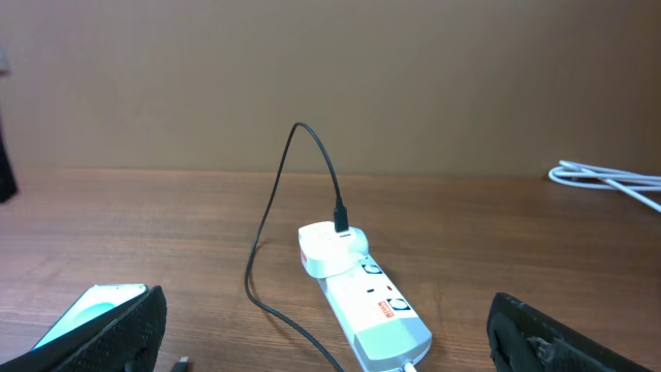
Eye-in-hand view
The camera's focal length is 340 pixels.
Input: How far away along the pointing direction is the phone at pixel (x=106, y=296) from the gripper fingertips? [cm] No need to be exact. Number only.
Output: 20
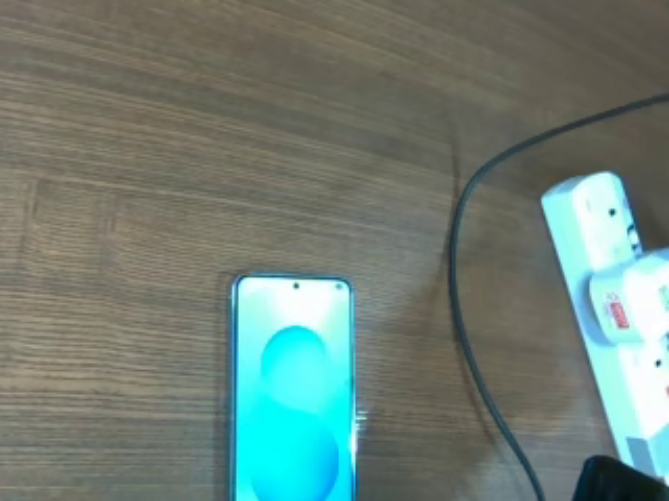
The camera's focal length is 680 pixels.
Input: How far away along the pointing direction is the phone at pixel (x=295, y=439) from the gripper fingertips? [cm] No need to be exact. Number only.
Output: 20
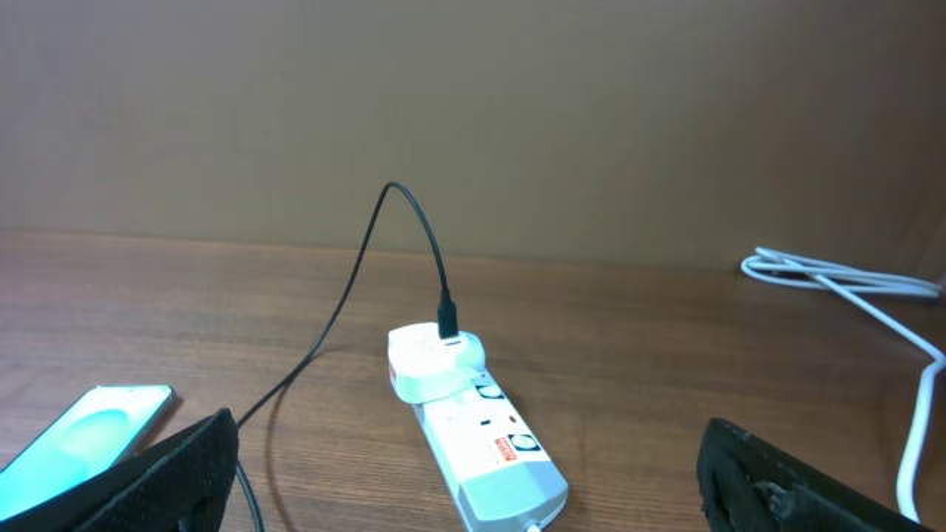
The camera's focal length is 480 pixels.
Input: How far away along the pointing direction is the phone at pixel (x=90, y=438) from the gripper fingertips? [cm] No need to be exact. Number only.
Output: 17
